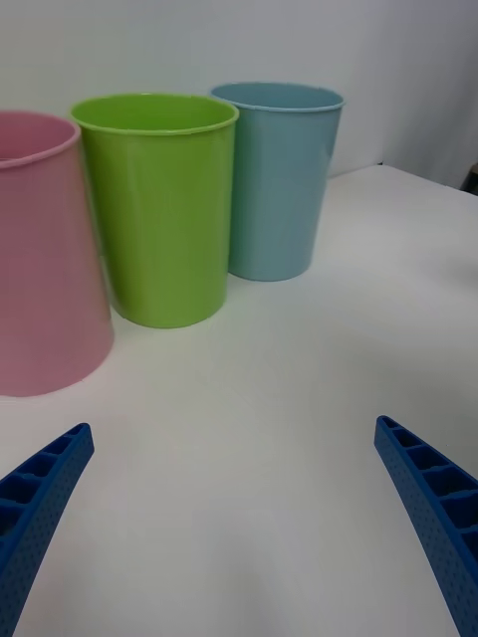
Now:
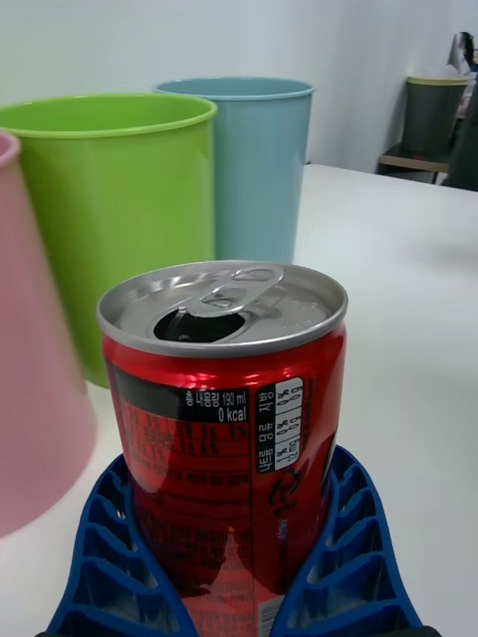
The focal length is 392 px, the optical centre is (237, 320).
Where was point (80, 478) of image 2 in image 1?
[89, 375]
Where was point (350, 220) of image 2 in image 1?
[390, 225]
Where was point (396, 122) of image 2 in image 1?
out of view
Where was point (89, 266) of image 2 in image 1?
[121, 225]
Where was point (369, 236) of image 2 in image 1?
[401, 243]
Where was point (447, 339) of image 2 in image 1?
[421, 345]
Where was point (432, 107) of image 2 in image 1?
out of view
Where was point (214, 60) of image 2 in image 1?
[287, 61]
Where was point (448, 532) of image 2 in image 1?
[333, 478]
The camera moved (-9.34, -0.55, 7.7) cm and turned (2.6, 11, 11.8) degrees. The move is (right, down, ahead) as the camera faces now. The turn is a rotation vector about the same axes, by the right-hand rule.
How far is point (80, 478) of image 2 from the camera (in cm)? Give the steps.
In image 1: (89, 375)
Lens distortion: small
Corrected for the turn = (89, 375) rotated by (-2.6, -11, -11.8) degrees = (12, 440)
Shift in x = 12 − 80 = -68 px
Pixels from centre = 12 − 237 = -225 px
Depth = (focal length × move right − pixels from centre × move ahead) / shift = (392 × (-9.34) − (-225) × 7.7) / (-68) = (-3661.28 − (-1732.5)) / (-68) = -1928.78 / (-68) = 28.4 cm
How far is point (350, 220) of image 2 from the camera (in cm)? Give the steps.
In image 1: (390, 225)
Lens distortion: small
Corrected for the turn = (390, 225) rotated by (-2.6, -11, -11.8) degrees = (289, 228)
Shift in x = 289 − 350 = -61 px
Pixels from centre = 289 − 237 = 52 px
Depth = (focal length × move right − pixels from centre × move ahead) / shift = (392 × (-9.34) − 52 × 7.7) / (-61) = (-3661.28 − 400.4) / (-61) = -4061.68 / (-61) = 66.6 cm
